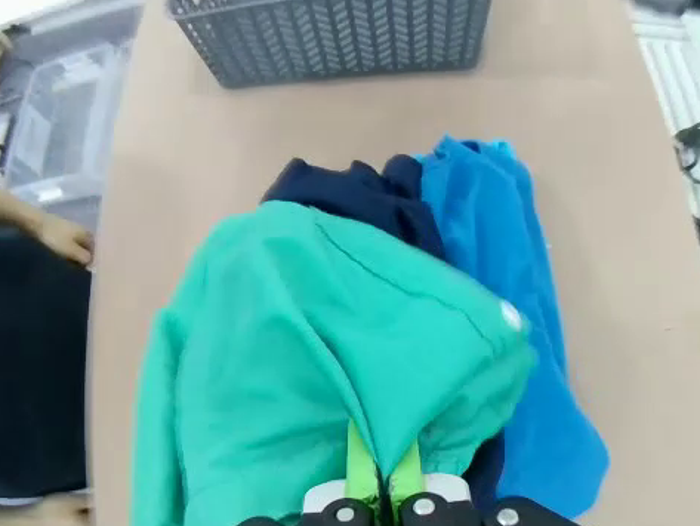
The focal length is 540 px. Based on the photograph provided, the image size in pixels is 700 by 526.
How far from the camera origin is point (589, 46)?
0.513m

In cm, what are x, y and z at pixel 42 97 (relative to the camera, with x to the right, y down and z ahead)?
(-113.1, -60.9, 167.0)

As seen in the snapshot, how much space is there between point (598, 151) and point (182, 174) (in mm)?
415

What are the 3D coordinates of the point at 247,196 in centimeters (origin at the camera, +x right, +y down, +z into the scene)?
(-9.8, -6.4, 50.6)

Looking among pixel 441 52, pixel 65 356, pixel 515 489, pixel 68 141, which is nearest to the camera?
pixel 515 489

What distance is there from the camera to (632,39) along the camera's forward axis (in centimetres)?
51.2

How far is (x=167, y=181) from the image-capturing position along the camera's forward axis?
525 millimetres

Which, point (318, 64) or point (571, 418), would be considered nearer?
point (571, 418)

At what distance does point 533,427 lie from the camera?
345 mm

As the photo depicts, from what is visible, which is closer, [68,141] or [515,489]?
[515,489]

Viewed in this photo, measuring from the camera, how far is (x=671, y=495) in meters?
0.371

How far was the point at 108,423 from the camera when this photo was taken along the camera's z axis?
46.0 centimetres

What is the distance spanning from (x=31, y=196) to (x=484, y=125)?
60.74 inches

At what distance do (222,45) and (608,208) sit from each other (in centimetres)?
39.4

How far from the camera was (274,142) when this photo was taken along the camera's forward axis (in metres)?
0.520

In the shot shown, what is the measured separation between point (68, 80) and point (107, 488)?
173.7 centimetres

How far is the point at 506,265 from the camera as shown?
37.1cm

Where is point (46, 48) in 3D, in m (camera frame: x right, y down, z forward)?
(-1.319, -0.927, 1.923)

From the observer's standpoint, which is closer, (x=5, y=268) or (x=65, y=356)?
(x=5, y=268)

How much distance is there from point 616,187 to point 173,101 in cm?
47.0

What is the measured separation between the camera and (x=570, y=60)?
0.510 meters

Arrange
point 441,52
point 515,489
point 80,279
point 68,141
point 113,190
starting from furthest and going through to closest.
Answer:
point 68,141, point 80,279, point 113,190, point 441,52, point 515,489

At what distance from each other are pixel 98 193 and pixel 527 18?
1.416 meters
